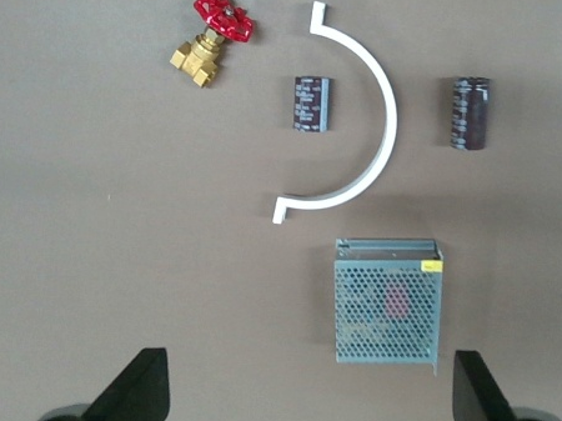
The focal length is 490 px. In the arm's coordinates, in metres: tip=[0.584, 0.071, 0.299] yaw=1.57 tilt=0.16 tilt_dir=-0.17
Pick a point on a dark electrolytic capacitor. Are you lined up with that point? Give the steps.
Dark electrolytic capacitor: at (471, 91)
Where the gripper would land: (338, 180)
Offset right in the image ≈ 0.117 m
Offset up in the image ≈ 0.082 m
Image right, in the arm's axes = (cos(yaw), sin(yaw)) = (cos(1.57), sin(1.57)) = (0.001, 1.000)
Image up, in the arm's axes = (-sin(yaw), cos(yaw)) = (-1.000, 0.001)
Move = offset right × image right + offset up × image up = 0.117 × (0.001, 1.000) + 0.082 × (-1.000, 0.001) = (-0.082, 0.117) m
Target = tip + move = (0.584, 0.071) + (-0.082, 0.117) = (0.502, 0.188) m
Distance to move = √((-0.082)² + 0.117²) = 0.143 m
Lined up (within 0.02 m)? 0.143 ≥ 0.02, so no
